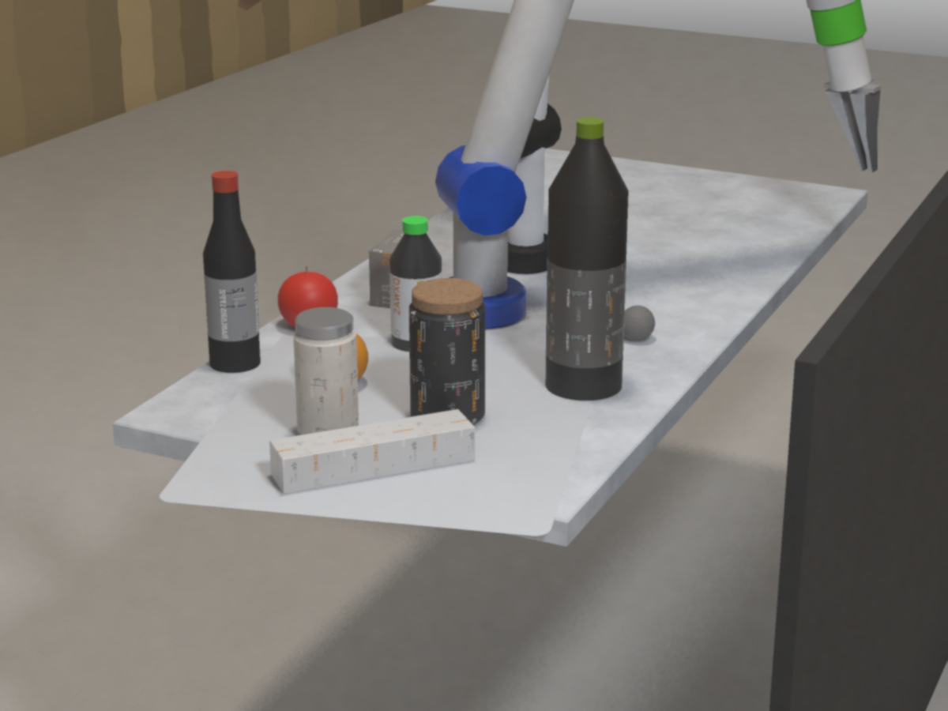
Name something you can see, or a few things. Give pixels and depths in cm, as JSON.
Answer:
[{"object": "jar", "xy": [325, 370], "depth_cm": 191.9}, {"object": "box", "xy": [371, 451], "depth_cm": 186.9}]

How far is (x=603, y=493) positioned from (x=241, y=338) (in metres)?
0.493

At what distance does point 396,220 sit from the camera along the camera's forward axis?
4576 millimetres

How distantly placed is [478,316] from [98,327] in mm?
2125

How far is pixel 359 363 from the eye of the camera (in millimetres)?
2069

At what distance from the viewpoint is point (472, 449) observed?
1.913 metres

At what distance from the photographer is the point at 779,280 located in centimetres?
241.6

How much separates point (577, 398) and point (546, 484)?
0.698ft

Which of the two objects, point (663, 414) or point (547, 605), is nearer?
point (663, 414)

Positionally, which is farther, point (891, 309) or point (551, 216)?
point (551, 216)

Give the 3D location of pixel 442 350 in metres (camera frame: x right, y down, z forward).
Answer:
(-0.033, -0.005, 1.945)

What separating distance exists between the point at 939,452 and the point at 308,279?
81.9 cm

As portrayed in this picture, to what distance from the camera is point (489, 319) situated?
225.1 centimetres

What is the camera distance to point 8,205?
468.2 centimetres

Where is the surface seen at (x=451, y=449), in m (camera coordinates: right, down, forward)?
(-0.023, 0.098, 1.904)

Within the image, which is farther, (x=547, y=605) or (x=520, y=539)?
(x=520, y=539)

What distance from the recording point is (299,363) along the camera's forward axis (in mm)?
1930

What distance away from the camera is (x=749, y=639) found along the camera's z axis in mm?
2757
